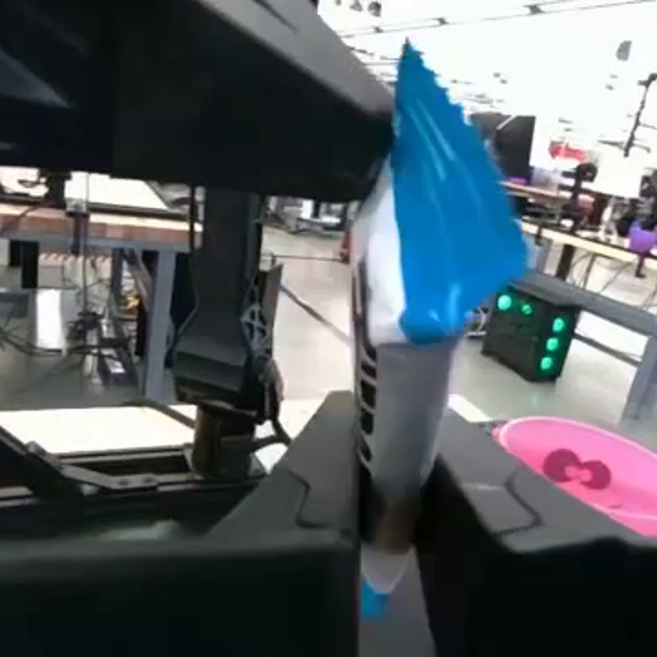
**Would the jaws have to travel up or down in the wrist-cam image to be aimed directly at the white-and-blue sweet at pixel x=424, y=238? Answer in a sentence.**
Move up in the image.

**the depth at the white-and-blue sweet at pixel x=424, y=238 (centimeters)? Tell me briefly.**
6.4 centimeters from the camera.

